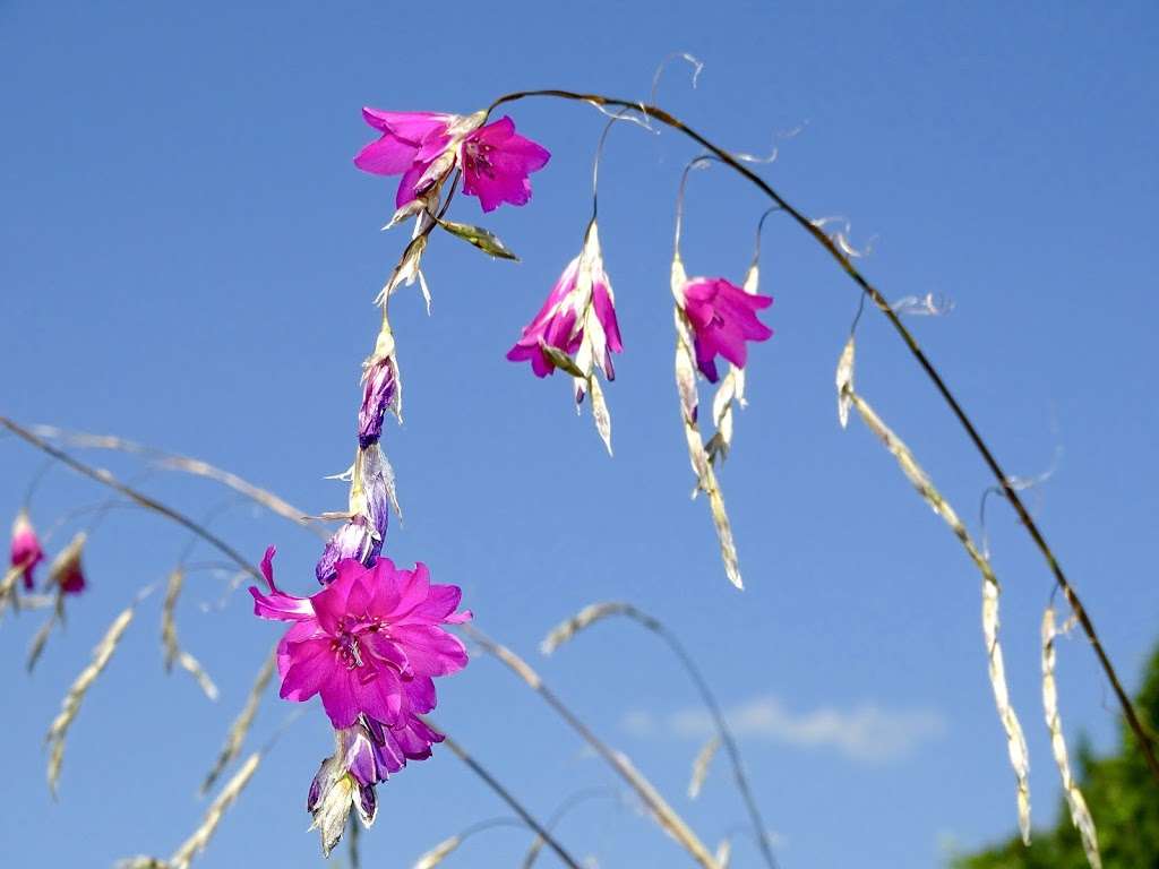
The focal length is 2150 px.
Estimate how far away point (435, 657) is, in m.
0.424
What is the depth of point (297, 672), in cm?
41.8
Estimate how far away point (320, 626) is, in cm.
41.2
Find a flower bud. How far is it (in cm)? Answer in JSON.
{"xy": [376, 399], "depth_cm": 41.5}
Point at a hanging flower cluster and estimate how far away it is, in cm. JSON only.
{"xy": [366, 634], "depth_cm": 40.7}
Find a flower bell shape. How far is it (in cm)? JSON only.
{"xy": [366, 639], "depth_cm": 40.7}
